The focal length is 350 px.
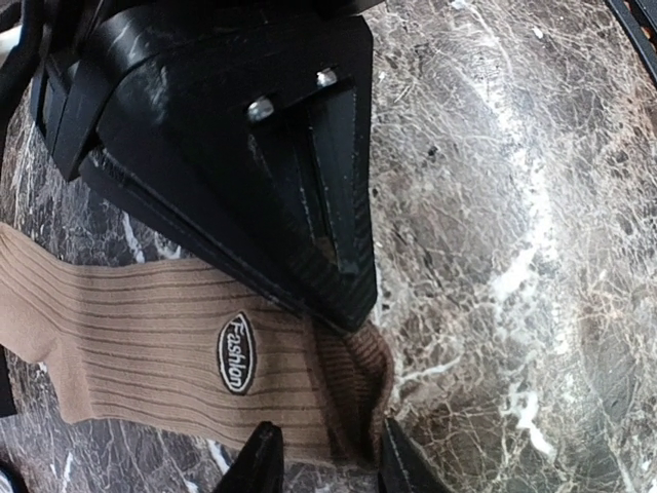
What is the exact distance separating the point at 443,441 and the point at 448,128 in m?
0.10

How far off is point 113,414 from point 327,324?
12.5 centimetres

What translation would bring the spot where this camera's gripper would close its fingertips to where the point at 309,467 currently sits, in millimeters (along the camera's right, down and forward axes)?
(-6, 24, 16)

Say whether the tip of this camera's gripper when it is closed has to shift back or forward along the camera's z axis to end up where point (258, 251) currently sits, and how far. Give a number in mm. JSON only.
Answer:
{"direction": "back", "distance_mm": 27}

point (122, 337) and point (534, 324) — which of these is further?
point (122, 337)

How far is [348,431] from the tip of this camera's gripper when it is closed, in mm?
9

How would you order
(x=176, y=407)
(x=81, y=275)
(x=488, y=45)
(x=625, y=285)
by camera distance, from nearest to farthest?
(x=625, y=285), (x=488, y=45), (x=176, y=407), (x=81, y=275)

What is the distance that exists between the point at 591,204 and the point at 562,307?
0.111 ft

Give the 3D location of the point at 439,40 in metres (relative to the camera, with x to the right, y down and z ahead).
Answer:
(0.044, -0.075, 0.108)

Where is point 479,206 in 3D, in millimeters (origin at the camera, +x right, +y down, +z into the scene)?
(49, -12, 100)

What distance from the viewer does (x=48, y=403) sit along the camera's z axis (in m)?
0.16

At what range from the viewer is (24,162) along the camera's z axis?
19.3cm

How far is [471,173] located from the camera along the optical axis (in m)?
0.10

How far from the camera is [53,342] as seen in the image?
0.488 feet

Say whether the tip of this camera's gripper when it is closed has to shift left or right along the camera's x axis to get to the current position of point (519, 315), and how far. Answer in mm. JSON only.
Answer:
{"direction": "right", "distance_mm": 57}

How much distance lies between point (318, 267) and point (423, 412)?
2.39 inches

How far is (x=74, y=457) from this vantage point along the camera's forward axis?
150 millimetres

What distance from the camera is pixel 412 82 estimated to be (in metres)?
0.11

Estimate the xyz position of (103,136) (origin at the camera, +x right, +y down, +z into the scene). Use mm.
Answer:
(-36, -18, 49)

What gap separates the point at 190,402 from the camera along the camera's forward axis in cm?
12.1

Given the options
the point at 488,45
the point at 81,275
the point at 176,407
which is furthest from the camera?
the point at 81,275

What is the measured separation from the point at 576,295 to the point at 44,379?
26.9cm

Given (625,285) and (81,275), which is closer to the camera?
(625,285)

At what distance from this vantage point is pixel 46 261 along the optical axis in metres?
0.16

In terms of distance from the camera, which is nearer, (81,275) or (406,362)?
(406,362)

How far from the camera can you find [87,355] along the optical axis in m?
0.14

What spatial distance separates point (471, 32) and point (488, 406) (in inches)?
5.04
